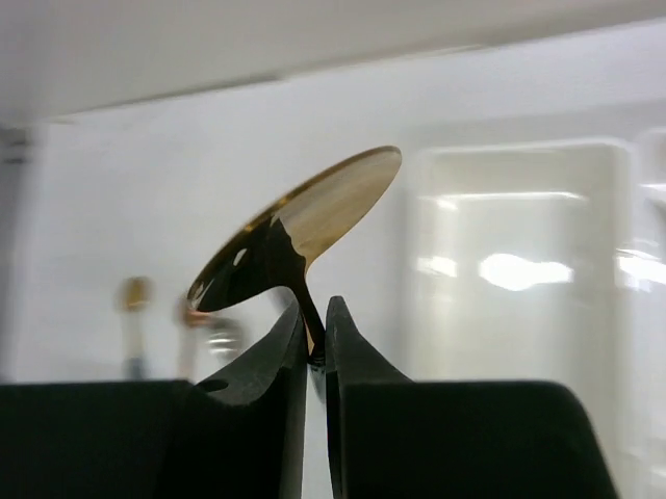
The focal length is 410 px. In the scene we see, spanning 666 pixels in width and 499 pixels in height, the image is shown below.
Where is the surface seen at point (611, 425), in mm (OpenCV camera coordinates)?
(219, 137, 322)

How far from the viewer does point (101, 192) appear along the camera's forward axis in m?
0.546

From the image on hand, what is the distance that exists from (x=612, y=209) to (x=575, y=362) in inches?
5.01

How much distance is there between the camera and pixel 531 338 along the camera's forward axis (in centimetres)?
34.8

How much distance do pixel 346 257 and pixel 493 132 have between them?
0.183 m

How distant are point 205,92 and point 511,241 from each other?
0.392 metres

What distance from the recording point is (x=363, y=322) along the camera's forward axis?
1.325 feet

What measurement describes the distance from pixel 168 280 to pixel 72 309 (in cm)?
16.4

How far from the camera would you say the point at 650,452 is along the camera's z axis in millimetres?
313

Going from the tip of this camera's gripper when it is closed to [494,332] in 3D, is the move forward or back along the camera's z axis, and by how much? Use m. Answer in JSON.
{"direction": "forward", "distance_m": 0.209}

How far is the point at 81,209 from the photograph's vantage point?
0.557 metres

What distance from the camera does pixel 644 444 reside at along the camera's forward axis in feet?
1.034

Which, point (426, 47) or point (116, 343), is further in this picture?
point (116, 343)

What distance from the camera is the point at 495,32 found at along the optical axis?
0.387 metres

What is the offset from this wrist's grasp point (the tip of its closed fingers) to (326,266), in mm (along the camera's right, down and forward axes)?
(-4, -5, 276)

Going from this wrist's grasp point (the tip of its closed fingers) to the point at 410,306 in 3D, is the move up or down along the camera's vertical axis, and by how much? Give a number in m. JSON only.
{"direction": "down", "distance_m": 0.032}

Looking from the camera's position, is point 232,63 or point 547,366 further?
point 232,63

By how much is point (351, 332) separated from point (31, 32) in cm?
49.4

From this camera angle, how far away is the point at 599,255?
13.16 inches

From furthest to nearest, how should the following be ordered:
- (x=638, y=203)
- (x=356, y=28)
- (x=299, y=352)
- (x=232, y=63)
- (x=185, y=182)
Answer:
(x=185, y=182) > (x=232, y=63) > (x=356, y=28) > (x=638, y=203) > (x=299, y=352)

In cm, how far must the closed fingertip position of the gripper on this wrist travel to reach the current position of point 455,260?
25.5

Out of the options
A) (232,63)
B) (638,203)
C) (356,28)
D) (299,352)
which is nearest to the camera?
(299,352)

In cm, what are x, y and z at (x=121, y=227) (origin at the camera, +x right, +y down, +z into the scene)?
(-27.6, -3.3, 52.8)

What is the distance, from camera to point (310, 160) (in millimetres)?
443

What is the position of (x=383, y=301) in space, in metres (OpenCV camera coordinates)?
(0.047, 0.048, 0.400)

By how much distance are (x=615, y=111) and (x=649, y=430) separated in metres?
0.260

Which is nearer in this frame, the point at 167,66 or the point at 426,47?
the point at 426,47
